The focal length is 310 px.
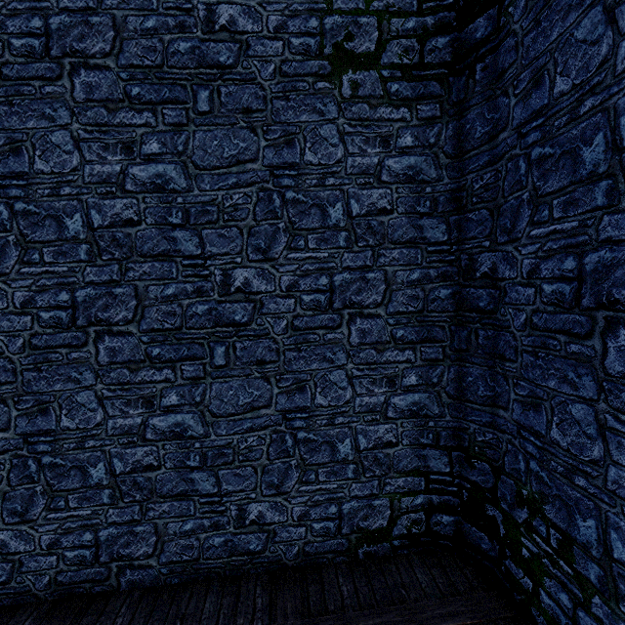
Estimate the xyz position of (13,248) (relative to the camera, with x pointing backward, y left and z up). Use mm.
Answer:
(-4090, 3917, 837)

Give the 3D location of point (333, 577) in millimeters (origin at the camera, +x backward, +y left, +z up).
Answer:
(-4586, -308, -3891)

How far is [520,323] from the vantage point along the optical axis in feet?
12.2

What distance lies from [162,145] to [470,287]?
465 cm

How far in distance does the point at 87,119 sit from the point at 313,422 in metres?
5.13

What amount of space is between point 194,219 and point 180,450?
10.8 ft

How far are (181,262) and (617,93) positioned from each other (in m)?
4.78

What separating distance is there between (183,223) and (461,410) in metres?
4.84

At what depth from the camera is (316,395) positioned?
4.63 meters

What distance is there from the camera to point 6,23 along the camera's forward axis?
12.8ft

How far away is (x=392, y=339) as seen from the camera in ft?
15.4

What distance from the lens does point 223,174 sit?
4.29m

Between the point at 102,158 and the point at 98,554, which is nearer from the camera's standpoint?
the point at 102,158

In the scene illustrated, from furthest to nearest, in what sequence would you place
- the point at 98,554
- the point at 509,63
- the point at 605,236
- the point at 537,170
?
the point at 98,554 > the point at 509,63 > the point at 537,170 > the point at 605,236

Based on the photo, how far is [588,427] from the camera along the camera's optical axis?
9.65 ft

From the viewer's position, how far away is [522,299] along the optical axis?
12.0 feet

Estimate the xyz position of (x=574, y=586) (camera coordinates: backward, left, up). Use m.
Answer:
(-3.17, -2.66, -2.78)

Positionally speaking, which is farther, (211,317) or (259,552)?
(259,552)

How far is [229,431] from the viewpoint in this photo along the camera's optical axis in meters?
4.54

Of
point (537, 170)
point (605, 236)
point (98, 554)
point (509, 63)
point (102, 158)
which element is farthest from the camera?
point (98, 554)

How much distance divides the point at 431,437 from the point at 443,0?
20.6ft

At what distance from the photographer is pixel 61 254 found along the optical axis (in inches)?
163

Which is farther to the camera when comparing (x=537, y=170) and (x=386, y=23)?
(x=386, y=23)
